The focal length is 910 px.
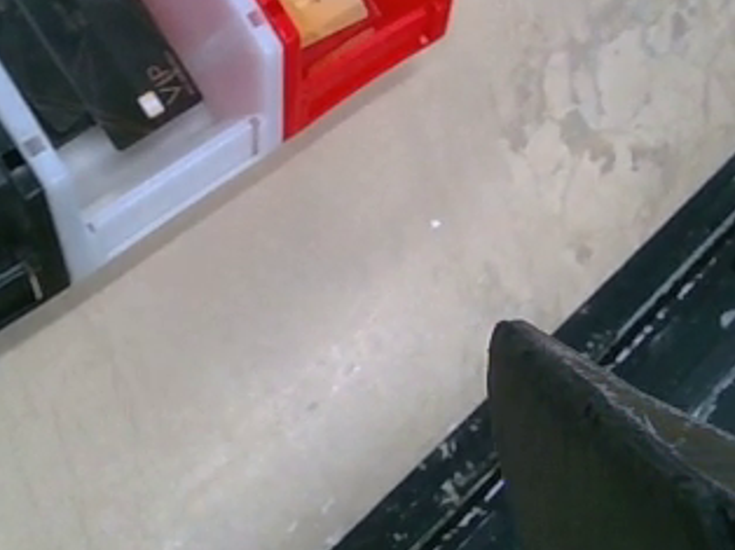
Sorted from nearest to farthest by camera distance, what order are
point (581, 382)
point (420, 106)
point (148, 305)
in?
point (581, 382)
point (148, 305)
point (420, 106)

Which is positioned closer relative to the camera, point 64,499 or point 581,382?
point 581,382

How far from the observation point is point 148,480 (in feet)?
1.40

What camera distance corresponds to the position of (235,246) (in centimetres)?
45.5

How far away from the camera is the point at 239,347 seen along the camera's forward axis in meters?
0.45

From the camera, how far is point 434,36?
485 mm

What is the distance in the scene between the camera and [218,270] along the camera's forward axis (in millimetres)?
450

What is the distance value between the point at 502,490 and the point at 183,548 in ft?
0.61

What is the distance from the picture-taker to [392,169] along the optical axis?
0.51 metres

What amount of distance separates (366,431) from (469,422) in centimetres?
6.6

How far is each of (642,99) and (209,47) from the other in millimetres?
321

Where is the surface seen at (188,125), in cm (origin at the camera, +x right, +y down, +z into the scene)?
(-8.6, -7.2, 42.8)

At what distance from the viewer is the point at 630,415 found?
0.11 metres

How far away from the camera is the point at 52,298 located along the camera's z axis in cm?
40.7

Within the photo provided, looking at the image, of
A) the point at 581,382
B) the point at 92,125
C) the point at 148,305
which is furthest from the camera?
the point at 148,305

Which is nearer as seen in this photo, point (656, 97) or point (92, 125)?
point (92, 125)

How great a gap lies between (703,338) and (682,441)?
21.50 inches

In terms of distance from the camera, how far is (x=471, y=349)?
526 millimetres

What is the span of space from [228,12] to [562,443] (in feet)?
1.01

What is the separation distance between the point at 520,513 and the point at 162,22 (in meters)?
0.35

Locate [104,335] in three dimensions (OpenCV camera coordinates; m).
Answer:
(-0.123, 0.028, 0.418)

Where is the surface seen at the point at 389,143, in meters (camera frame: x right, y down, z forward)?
(0.011, -0.073, 0.506)
